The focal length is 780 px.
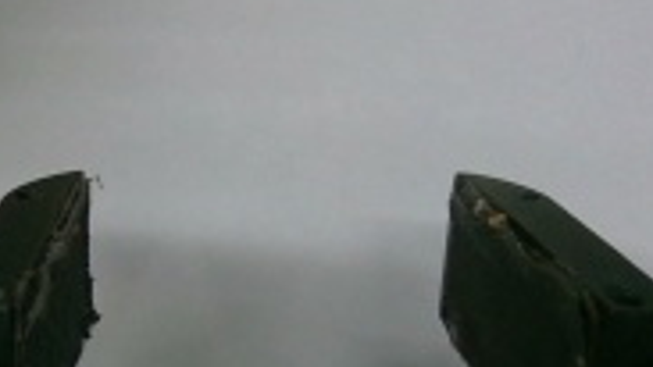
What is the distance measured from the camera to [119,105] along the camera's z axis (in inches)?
6.04

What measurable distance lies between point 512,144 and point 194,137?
0.059 metres

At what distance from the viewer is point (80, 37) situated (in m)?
0.165

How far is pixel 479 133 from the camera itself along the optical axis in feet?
0.490

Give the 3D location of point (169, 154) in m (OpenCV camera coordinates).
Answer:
(-0.030, -0.005, 0.146)

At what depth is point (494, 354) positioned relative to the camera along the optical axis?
8.7 cm

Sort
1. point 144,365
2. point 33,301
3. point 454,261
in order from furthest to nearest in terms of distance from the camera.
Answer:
point 144,365 > point 454,261 > point 33,301

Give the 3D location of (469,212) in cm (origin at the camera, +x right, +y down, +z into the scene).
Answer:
(1.6, 0.3, 9.3)

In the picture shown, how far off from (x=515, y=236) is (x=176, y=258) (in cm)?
6.7

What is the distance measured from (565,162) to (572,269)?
0.073 metres

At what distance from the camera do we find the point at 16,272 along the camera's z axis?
0.234 feet

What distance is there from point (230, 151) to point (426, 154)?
3.6 centimetres

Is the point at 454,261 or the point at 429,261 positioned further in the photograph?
the point at 429,261

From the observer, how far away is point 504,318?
0.085 metres

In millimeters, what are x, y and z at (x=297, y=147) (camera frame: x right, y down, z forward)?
(-6, -7, 148)

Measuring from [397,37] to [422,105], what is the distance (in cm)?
1.9

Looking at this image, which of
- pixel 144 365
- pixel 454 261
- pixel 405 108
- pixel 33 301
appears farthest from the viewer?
pixel 405 108

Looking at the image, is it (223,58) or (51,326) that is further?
(223,58)

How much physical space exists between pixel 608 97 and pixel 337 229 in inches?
2.28

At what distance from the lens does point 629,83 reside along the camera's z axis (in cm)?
15.6

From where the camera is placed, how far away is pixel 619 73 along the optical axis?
158 millimetres

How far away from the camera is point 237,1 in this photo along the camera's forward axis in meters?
0.170

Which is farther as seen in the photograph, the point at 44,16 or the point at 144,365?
the point at 44,16
